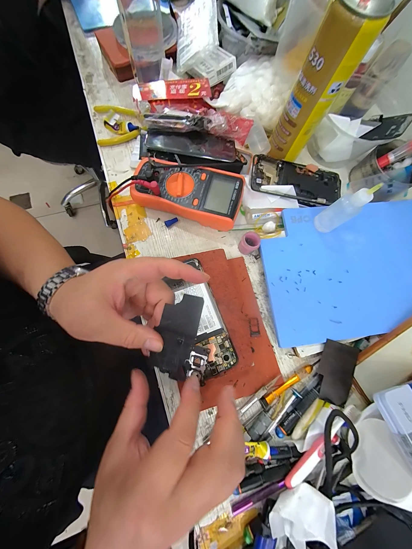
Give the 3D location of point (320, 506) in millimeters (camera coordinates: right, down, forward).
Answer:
(138, 280, 238)

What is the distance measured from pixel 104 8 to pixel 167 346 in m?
0.79

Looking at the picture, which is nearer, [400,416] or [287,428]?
[400,416]

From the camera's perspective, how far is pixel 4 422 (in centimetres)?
18.8

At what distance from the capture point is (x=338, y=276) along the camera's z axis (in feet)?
1.04

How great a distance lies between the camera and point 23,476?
184mm

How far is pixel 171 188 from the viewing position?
0.32m

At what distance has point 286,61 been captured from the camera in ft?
1.12

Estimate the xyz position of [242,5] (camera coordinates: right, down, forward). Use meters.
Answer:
(0.065, -0.482, 0.353)

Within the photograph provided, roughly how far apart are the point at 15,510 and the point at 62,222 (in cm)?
129.7

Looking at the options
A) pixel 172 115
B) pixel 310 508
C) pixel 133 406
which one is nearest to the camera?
pixel 133 406

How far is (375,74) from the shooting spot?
361 mm

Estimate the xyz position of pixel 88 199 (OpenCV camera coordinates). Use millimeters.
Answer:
(-697, -444, 1171)

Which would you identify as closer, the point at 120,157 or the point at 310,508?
the point at 310,508

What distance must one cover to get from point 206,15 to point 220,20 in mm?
49

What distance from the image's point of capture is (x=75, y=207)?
3.845 ft

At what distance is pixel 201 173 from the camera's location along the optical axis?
320 mm

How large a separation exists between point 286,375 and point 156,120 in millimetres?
482

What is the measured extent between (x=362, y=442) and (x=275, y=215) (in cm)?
34.4

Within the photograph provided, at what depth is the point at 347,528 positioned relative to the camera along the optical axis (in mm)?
248

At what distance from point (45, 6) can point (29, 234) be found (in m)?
0.60

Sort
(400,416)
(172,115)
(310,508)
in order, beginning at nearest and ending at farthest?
1. (400,416)
2. (310,508)
3. (172,115)
